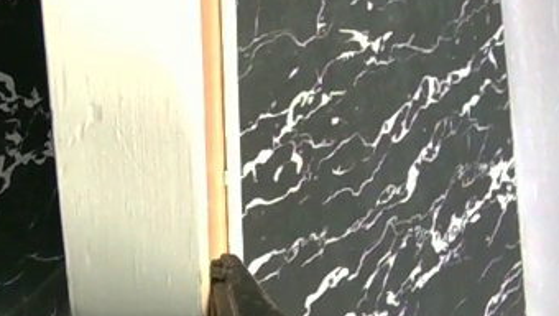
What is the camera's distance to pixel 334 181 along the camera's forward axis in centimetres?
54.4

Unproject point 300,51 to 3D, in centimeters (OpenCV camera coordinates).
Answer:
(1.2, -7.2, 49.6)

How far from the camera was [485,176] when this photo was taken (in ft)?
2.36

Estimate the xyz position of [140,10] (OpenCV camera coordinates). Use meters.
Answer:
(-0.019, -0.020, 0.096)

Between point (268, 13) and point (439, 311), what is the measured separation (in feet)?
1.19

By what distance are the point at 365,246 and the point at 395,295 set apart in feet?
0.23

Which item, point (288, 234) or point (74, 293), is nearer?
point (74, 293)

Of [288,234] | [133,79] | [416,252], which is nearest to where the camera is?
[133,79]

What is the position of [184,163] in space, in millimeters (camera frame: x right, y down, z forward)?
(-14, 1, 102)

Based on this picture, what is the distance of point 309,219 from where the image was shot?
0.53 meters

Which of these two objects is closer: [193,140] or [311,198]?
[193,140]

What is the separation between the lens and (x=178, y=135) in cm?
10.1

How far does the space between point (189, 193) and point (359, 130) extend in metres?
0.46

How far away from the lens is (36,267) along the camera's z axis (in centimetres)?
36.4

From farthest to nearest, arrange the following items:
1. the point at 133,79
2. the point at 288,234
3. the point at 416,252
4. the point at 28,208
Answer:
the point at 416,252 → the point at 288,234 → the point at 28,208 → the point at 133,79

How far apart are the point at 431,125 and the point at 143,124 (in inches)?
21.81

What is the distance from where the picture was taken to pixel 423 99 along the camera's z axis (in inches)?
24.33

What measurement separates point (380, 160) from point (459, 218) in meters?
0.15

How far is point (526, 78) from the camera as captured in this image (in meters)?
0.74

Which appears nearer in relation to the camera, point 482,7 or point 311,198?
point 311,198

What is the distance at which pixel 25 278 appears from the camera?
1.178 feet

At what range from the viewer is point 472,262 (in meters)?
0.72

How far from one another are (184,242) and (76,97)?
0.087 feet
